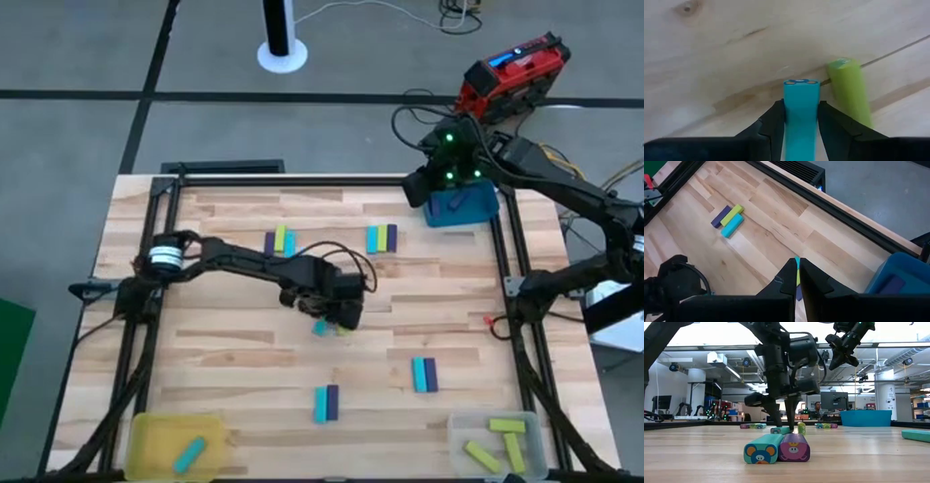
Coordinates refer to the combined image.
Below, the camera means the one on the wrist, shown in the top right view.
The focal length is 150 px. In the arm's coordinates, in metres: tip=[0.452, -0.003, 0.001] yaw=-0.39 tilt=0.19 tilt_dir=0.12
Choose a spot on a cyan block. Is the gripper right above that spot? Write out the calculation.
Cyan block: pixel (800, 100)
Where the gripper would land: (801, 107)
Offset right in the image ~ -0.004 m
Offset up in the image ~ 0.010 m
Image right, in the arm's axes = (cos(yaw), sin(yaw)) = (cos(-0.39), sin(-0.39)) = (0.925, -0.380)
Image up, in the arm's axes = (-sin(yaw), cos(yaw)) = (0.380, 0.925)
Move = offset right * image right + offset up * image up = -0.004 * (0.925, -0.380) + 0.010 * (0.380, 0.925) = (0.000, 0.011) m
Goal = tip + move = (0.452, -0.003) + (0.000, 0.011) = (0.452, 0.008) m
Length of the move = sqrt(0.000**2 + 0.011**2) = 0.011 m
Lined up (within 0.02 m)? 0.011 < 0.02, so yes
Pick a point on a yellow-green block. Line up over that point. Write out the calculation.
Yellow-green block: pixel (849, 89)
Where the gripper would land: (801, 107)
Offset right in the image ~ 0.029 m
Offset up in the image ~ 0.017 m
Image right, in the arm's axes = (cos(yaw), sin(yaw)) = (cos(-0.39), sin(-0.39)) = (0.925, -0.380)
Image up, in the arm's axes = (-sin(yaw), cos(yaw)) = (0.380, 0.925)
Move = offset right * image right + offset up * image up = 0.029 * (0.925, -0.380) + 0.017 * (0.380, 0.925) = (0.033, 0.005) m
Goal = tip + move = (0.452, -0.003) + (0.033, 0.005) = (0.485, 0.002) m
Length of the move = sqrt(0.033**2 + 0.005**2) = 0.033 m
Lined up before moving (within 0.02 m)? 0.033 >= 0.02, so no
